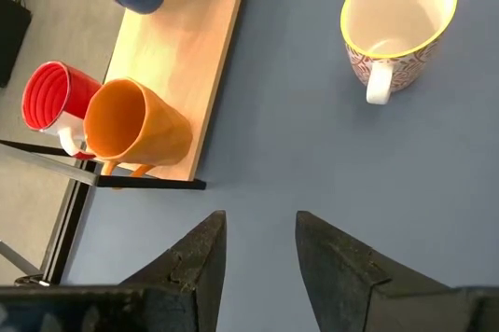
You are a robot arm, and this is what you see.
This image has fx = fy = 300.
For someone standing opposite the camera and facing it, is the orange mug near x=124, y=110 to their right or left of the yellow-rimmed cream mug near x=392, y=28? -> Right
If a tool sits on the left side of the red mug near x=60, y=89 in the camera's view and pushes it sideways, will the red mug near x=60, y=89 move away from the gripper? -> No
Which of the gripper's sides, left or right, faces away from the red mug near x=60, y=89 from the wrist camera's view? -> Right
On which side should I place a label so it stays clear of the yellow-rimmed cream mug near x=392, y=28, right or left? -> Left
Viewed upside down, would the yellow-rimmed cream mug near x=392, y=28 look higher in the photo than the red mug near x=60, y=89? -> No
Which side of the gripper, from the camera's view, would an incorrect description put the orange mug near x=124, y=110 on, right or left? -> Right
